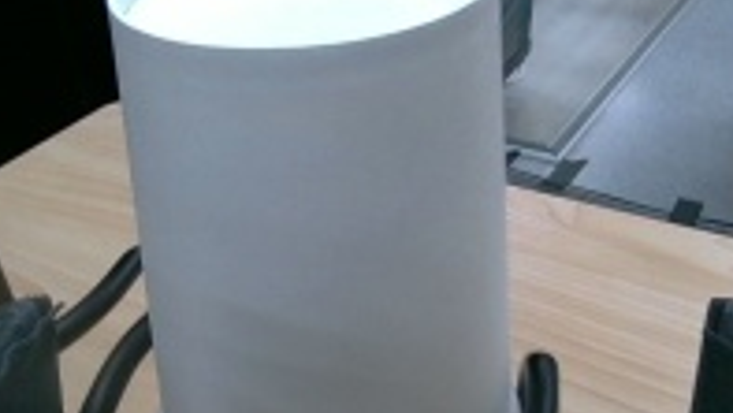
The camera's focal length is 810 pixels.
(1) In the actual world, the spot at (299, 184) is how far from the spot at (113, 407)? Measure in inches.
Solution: They're about 3.0 in apart.
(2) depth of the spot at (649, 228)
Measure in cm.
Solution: The depth is 42.0 cm.
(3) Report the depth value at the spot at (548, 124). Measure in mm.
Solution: 1919 mm.
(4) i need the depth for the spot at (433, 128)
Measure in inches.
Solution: Roughly 4.3 in from the viewpoint.
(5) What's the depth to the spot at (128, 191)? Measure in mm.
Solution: About 474 mm.
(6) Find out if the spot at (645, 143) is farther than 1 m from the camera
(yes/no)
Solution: yes
